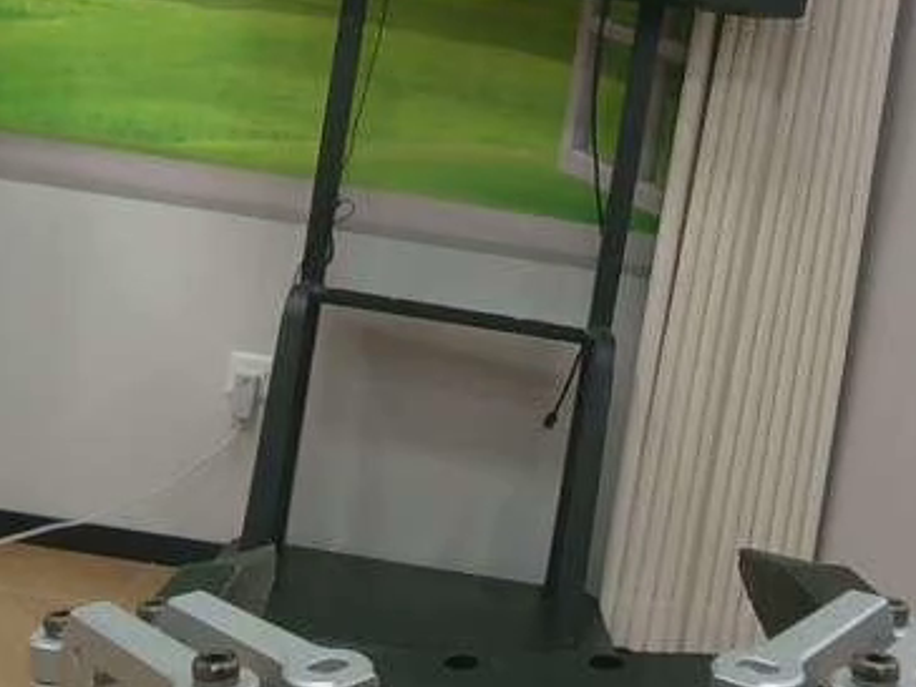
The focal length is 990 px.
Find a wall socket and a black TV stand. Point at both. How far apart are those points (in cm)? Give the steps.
Wall socket: pixel (247, 371), depth ~ 187.1 cm
Black TV stand: pixel (569, 605), depth ~ 159.1 cm
Difference in the image plane ~ 68.9 cm
Depth difference = 187.1 - 159.1 = 28.0 cm
Straight-line distance = sqrt(difference in the image plane**2 + depth difference**2) = sqrt(68.9**2 + 28.0**2) = 74.4 cm
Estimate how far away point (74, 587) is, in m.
1.721
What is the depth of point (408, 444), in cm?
190.1
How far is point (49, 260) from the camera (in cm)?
185.5
